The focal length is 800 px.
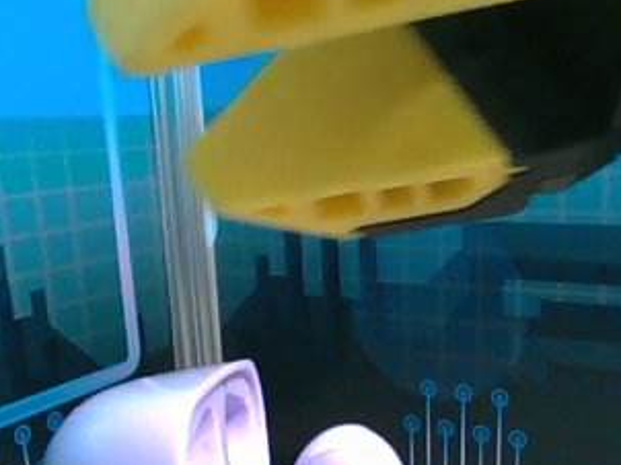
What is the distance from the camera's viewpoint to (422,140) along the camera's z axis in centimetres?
15.9

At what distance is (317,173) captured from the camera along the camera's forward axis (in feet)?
0.52

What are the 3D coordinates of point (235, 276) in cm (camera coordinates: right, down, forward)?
(-8.1, 4.9, 87.8)

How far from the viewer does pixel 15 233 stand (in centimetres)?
72.1

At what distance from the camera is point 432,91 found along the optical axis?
0.16m

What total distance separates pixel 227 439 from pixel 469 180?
0.10 meters

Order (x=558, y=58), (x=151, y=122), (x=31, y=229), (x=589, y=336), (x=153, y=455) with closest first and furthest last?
(x=153, y=455), (x=558, y=58), (x=589, y=336), (x=31, y=229), (x=151, y=122)

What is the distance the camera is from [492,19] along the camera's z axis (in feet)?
0.55

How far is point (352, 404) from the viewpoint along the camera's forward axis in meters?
0.82

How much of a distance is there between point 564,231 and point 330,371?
0.942ft

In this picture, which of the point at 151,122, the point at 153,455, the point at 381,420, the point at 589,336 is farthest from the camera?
the point at 151,122

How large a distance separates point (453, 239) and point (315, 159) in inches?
23.43

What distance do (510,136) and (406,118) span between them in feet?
0.07

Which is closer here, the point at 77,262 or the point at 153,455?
the point at 153,455

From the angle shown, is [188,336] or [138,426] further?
[188,336]

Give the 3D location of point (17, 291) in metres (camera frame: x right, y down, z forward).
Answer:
(-0.258, 0.053, 0.721)

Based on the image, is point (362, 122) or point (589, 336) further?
point (589, 336)

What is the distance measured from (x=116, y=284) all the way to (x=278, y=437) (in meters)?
0.24

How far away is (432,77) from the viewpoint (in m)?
0.17

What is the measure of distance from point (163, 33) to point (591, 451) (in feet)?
2.24

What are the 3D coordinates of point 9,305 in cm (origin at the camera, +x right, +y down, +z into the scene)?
(-26.3, 6.5, 71.3)

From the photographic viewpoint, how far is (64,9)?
76.7cm

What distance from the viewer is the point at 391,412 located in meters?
0.80
